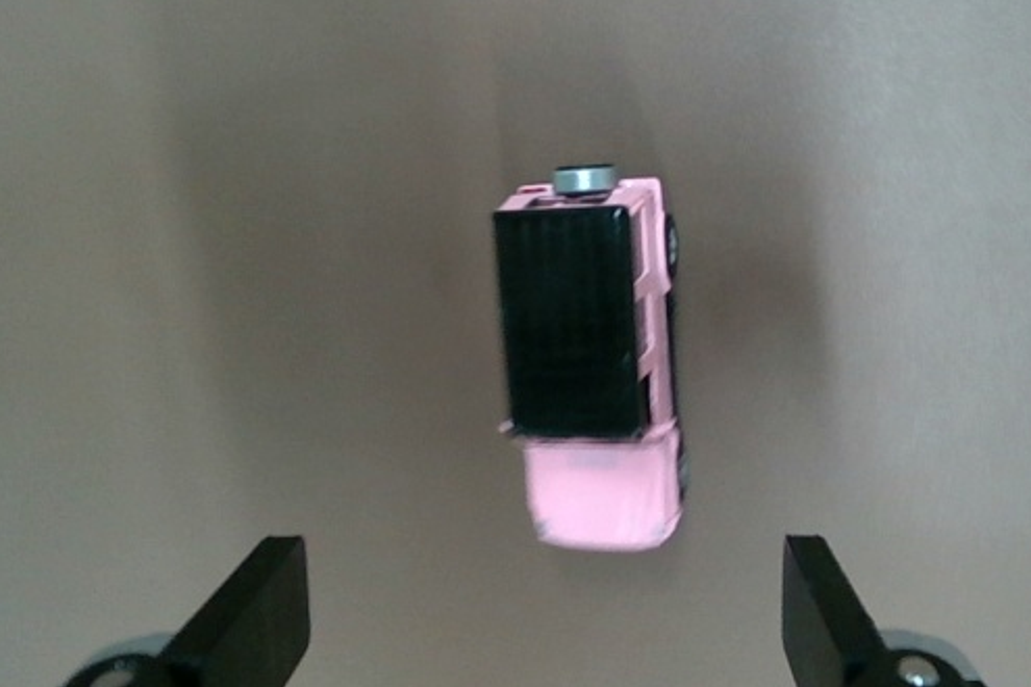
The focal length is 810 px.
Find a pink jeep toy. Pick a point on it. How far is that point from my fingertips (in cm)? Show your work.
Where the fingertips would meet: at (547, 551), depth ≈ 16.4 cm
Pink jeep toy: at (584, 242), depth ≈ 21.1 cm
Ahead = object depth - fingertip depth = 21.1 - 16.4 = 4.7 cm
Right of the fingertips ≈ 0.7 cm
Down from the fingertips ≈ -6.3 cm
Straight-line distance = sqrt(ahead^2 + right^2 + down^2) = sqrt(4.7^2 + 0.7^2 + (-6.3)^2) = 7.9 cm
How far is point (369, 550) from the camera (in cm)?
30.5
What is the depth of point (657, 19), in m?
0.25
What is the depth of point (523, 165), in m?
0.27
